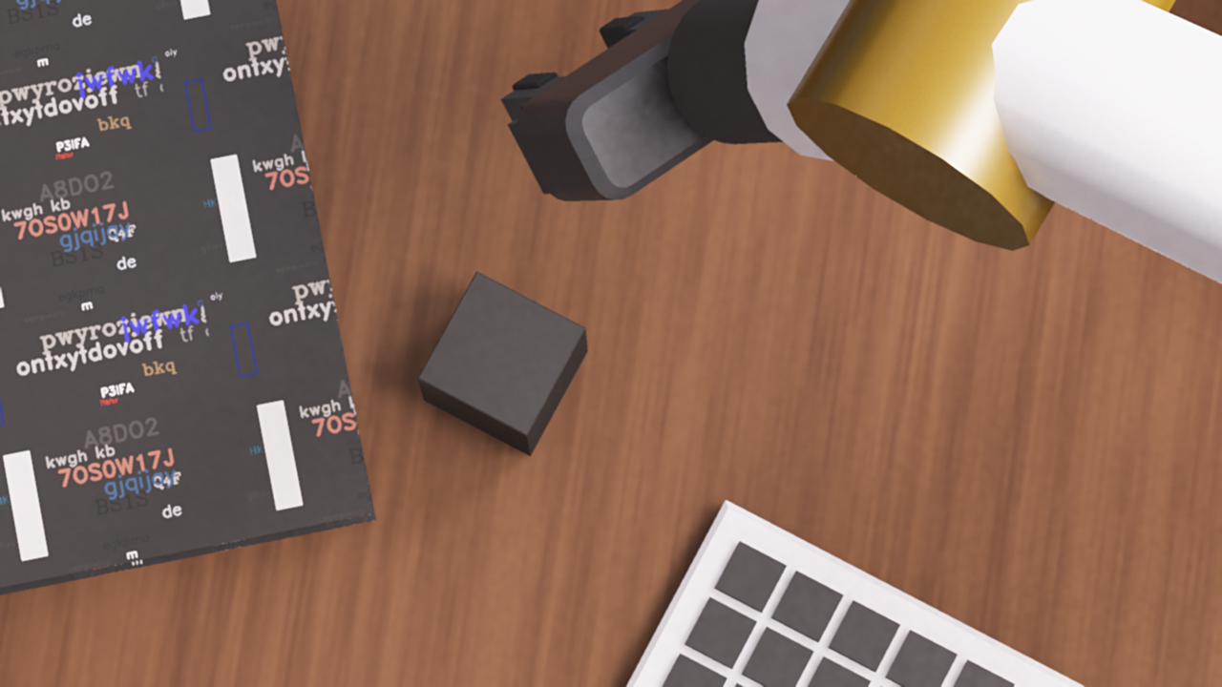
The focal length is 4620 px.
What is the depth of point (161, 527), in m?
1.381
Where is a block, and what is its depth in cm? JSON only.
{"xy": [503, 364], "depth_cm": 136.5}
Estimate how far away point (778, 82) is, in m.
1.154
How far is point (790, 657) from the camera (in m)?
1.367
